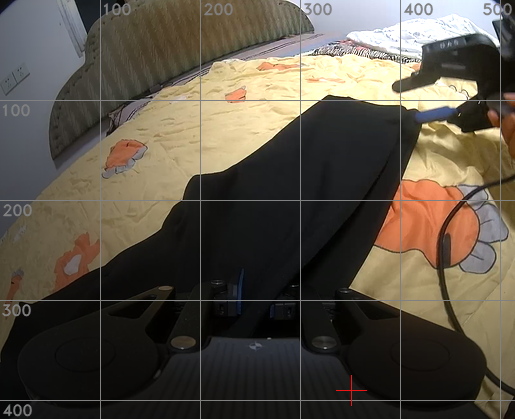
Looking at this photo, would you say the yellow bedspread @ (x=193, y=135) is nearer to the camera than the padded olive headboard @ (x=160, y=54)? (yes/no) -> Yes.
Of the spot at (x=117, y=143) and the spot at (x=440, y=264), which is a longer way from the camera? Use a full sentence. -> Seen from the camera, of the spot at (x=117, y=143) and the spot at (x=440, y=264) the further one is the spot at (x=117, y=143).
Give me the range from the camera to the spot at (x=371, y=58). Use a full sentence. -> From the viewpoint of this photo, the spot at (x=371, y=58) is 57.7cm away.
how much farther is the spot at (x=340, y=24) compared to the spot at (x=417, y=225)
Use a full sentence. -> From the camera, the spot at (x=340, y=24) is more distant than the spot at (x=417, y=225) by 119.1cm.
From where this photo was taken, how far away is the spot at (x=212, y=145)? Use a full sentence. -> The spot at (x=212, y=145) sits 31.0cm from the camera.
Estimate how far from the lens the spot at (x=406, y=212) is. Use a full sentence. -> The photo places the spot at (x=406, y=212) at a depth of 15.6cm.
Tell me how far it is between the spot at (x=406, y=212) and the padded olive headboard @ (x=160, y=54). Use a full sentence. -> The 3D distance between the spot at (x=406, y=212) and the padded olive headboard @ (x=160, y=54) comes to 135.5cm.
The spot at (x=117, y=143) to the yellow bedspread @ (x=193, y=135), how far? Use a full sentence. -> The actual distance between the spot at (x=117, y=143) and the yellow bedspread @ (x=193, y=135) is close to 26.4cm.
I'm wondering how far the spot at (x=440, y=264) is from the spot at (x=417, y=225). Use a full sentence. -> As the crow flies, the spot at (x=417, y=225) to the spot at (x=440, y=264) is 3.6cm.
